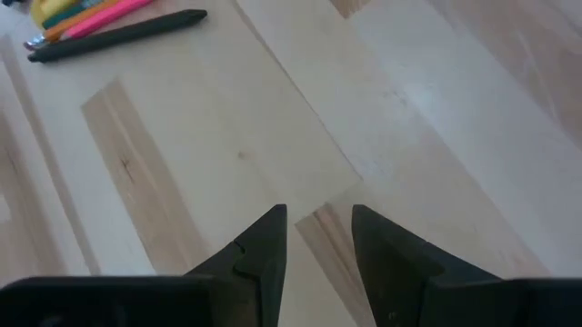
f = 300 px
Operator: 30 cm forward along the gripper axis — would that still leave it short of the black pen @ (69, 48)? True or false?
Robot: False
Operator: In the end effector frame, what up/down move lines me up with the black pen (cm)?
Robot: up: 6.1
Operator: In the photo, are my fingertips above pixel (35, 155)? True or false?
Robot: False
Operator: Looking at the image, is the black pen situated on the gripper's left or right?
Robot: left
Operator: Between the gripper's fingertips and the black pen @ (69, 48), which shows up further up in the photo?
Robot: The black pen @ (69, 48)
